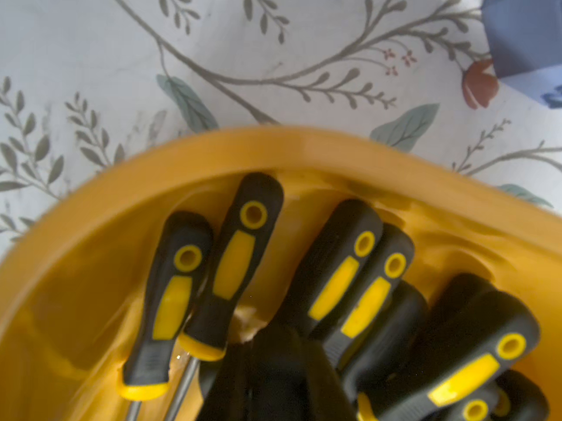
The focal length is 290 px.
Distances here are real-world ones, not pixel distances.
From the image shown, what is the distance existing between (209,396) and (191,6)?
10.7 cm

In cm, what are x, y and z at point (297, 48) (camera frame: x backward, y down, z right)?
(-9.9, -5.3, 0.6)

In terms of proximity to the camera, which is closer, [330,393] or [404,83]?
[330,393]

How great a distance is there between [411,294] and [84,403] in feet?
0.374

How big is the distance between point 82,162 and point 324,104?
0.086m

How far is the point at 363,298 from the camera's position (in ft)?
0.332

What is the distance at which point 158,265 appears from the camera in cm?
9.0

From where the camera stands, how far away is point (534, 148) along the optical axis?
12.0 centimetres

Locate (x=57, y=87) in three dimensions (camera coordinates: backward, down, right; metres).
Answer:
(-0.090, -0.038, -0.073)

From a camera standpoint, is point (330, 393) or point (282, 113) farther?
point (282, 113)

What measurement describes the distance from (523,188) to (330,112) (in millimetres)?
86

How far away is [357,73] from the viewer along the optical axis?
0.103 meters

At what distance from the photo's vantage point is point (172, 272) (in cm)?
9.1

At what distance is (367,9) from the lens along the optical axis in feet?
0.325

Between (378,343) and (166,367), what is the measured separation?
73mm

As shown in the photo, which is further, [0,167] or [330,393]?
[0,167]

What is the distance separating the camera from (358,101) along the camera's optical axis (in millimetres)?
106

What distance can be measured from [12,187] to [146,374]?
0.242 ft

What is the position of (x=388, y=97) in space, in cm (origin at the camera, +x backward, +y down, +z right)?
(-10.7, -3.9, 3.9)

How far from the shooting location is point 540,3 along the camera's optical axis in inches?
3.42

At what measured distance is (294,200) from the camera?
0.103 m
